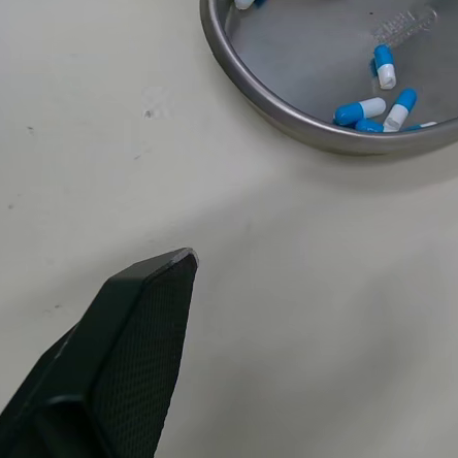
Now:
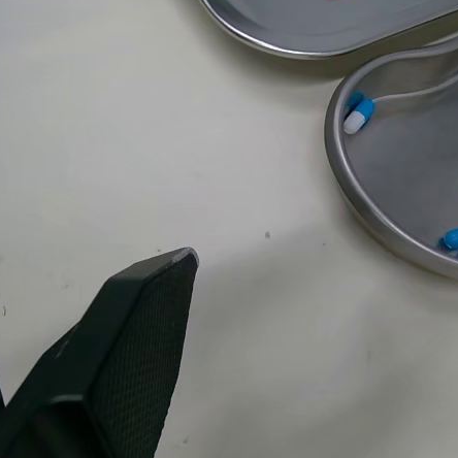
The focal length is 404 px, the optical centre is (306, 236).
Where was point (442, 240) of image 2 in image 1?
[334, 118]
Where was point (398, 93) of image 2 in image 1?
out of view
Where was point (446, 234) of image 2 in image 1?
[336, 111]
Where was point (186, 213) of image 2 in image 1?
[66, 97]
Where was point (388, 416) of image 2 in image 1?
[269, 283]
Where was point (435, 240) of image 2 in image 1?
[328, 118]
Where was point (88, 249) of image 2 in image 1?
out of view
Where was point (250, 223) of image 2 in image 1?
[134, 106]
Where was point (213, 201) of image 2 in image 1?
[95, 85]
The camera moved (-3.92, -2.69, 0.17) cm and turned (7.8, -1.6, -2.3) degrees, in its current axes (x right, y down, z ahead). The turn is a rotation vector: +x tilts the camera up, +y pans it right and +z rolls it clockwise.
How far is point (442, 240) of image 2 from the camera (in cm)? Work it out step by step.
Match in image 1: (334, 118)
Lens distortion: small
Corrected for the turn = (334, 118) rotated by (-7.8, 1.6, 2.3) degrees = (348, 177)
Shift in x = 348 − 442 = -94 px
Pixels from centre = 348 − 306 = 42 px
Depth = (focal length × move right − pixels from centre × move ahead) ÷ shift = (404 × (-3.92) − 42 × 0.17) ÷ (-94) = (-1583.68 − 7.14) ÷ (-94) = -1590.82 ÷ (-94) = 16.9 cm
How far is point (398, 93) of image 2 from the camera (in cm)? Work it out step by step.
Match in image 1: out of view, so can't triangulate
Depth by eye ≈ 19.4 cm
